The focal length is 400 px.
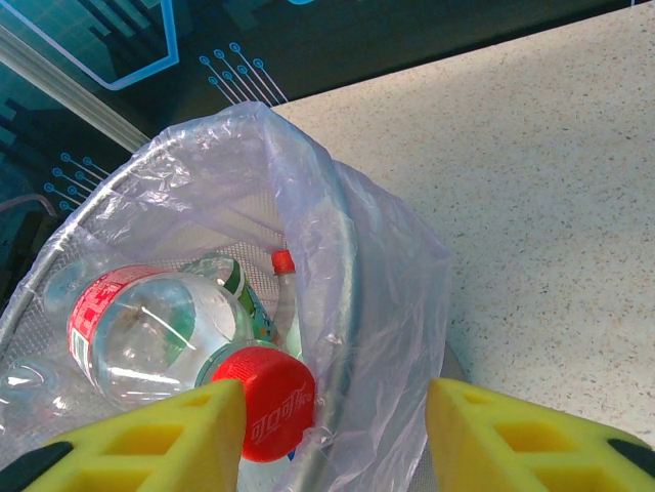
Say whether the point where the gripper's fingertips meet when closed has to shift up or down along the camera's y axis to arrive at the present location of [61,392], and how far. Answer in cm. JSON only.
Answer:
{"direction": "down", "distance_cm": 5.2}

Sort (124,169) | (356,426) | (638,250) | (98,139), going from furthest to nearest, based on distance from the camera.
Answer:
(98,139), (638,250), (124,169), (356,426)

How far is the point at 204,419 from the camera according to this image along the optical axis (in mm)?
70

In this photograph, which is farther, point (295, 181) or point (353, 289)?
point (295, 181)

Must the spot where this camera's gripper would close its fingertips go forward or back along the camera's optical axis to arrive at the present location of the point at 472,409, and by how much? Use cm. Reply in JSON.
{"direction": "back", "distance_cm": 2.0}

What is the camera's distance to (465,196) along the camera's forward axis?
450 millimetres

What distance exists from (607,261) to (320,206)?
317 mm

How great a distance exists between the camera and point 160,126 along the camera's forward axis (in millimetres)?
886

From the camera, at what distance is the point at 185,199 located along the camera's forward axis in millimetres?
266

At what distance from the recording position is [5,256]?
1.718 feet

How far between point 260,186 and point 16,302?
0.178 meters

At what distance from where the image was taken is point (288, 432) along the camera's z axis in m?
0.113

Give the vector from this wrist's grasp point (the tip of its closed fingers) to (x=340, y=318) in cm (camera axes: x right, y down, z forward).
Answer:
(0.2, -1.3, 3.4)

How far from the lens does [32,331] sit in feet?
0.867

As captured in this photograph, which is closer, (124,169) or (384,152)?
(124,169)

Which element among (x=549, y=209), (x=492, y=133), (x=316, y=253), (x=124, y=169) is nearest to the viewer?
(x=316, y=253)

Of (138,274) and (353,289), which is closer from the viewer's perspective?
(353,289)

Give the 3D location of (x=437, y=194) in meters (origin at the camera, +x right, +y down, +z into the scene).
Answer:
(0.127, -0.065, 0.470)

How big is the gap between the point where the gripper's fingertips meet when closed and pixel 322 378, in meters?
0.029

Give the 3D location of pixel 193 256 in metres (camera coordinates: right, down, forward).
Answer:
(-0.099, 0.005, 0.294)

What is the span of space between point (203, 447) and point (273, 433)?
1.89 inches

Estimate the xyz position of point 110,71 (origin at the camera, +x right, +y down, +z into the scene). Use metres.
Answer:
(-0.418, -0.341, 0.757)

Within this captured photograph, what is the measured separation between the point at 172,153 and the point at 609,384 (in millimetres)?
363

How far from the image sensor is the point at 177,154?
24.7cm

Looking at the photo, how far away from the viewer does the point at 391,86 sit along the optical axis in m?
0.595

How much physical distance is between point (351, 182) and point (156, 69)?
2.348 ft

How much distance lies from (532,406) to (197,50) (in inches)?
29.04
